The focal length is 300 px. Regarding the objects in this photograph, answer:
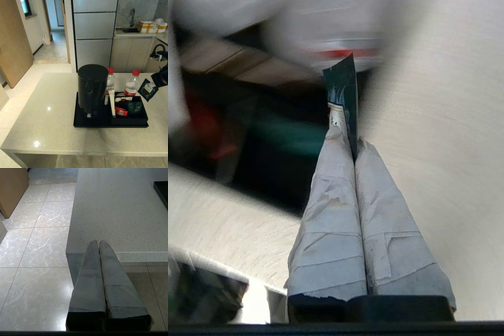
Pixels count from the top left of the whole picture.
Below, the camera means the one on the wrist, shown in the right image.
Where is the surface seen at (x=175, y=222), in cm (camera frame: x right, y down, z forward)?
(-16.7, 5.7, 30.5)

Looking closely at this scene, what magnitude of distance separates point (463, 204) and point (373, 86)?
14.4 cm

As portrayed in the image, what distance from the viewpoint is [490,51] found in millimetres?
274

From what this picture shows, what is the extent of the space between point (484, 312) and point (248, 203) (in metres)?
0.271

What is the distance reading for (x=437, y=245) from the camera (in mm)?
307

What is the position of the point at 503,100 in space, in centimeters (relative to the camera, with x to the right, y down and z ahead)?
(15.4, -6.3, 28.1)

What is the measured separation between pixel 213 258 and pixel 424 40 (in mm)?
300

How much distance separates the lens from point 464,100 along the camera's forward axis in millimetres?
282

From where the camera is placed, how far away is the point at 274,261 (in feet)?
1.024

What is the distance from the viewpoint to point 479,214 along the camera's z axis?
300 millimetres

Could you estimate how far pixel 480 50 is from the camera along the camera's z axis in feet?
0.900

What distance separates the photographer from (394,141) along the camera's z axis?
0.954 feet

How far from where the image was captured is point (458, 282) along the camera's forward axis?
0.313 meters

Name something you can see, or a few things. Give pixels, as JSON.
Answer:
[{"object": "sachet", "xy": [343, 95]}]

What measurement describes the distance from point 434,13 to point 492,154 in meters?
0.140
